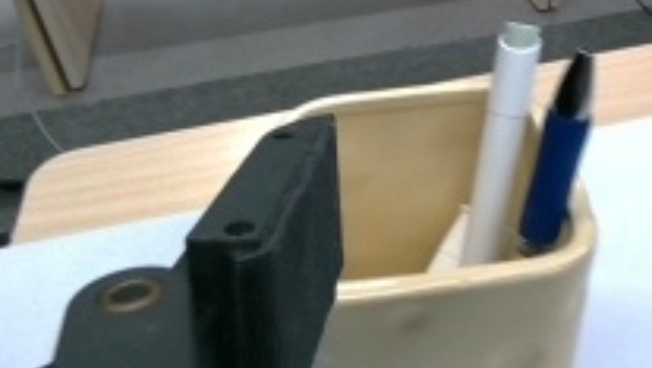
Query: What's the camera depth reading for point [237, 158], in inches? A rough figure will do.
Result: approximately 16 inches
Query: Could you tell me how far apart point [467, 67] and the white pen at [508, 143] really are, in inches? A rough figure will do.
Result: approximately 58 inches
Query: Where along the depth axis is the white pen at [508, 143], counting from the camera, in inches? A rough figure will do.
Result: approximately 8 inches
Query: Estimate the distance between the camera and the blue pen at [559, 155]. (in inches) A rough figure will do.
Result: approximately 6 inches
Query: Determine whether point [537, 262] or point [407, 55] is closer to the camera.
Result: point [537, 262]
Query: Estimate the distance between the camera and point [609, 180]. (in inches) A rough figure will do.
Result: approximately 13 inches
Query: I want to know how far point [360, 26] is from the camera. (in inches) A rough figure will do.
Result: approximately 71 inches
